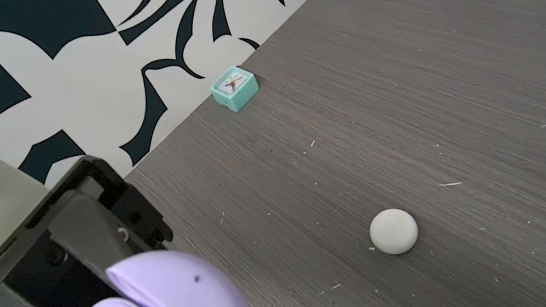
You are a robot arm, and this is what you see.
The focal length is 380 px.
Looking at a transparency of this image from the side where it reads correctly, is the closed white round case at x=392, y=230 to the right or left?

right

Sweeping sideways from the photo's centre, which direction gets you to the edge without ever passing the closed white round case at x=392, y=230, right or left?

left

